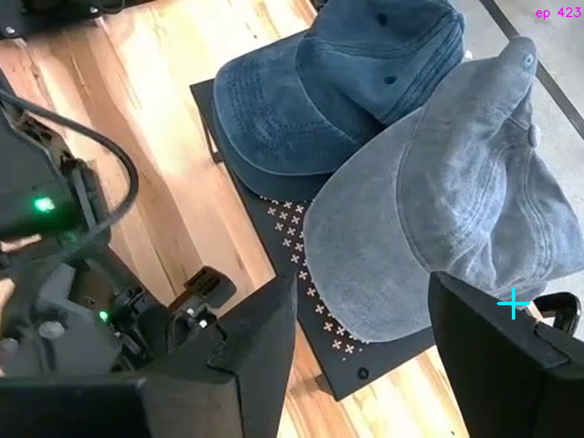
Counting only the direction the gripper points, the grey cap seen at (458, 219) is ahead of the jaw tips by 14.3 centimetres.
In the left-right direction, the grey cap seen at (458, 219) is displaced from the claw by 7.1 centimetres right.
